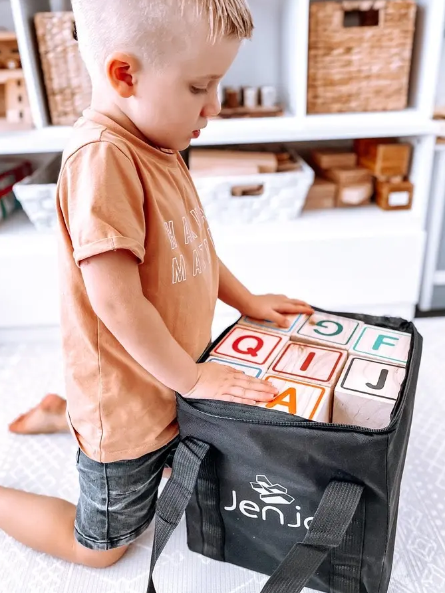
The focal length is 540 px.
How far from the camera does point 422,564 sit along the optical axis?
2.66ft

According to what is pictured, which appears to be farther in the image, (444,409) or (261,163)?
(261,163)

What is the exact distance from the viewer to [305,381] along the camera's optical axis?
674 millimetres

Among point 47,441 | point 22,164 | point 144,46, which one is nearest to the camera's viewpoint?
point 144,46

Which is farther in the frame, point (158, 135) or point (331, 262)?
point (331, 262)

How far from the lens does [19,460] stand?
3.41 feet

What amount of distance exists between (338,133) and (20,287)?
2.79 ft

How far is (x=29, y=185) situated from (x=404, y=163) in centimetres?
93

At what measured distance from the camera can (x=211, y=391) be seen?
0.65m

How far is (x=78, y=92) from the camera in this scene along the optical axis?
125 centimetres

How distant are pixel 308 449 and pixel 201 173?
865 mm

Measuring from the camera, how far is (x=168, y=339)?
0.61 meters

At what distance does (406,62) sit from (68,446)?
115 cm

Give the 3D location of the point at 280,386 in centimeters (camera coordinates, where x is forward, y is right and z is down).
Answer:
(67, 7, 11)

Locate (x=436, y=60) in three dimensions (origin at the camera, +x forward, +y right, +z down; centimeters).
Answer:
(124, 50, -55)

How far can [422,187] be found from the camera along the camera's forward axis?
4.39 ft

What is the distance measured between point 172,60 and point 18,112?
90 cm

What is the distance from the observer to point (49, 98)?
4.15ft

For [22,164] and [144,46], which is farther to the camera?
[22,164]

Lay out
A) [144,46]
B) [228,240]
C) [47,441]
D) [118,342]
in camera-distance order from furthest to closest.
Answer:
[228,240] → [47,441] → [118,342] → [144,46]

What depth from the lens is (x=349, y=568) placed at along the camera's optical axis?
0.71 metres

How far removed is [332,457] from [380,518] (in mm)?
112

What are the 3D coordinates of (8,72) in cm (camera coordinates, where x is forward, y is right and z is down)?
(127, -50, -52)
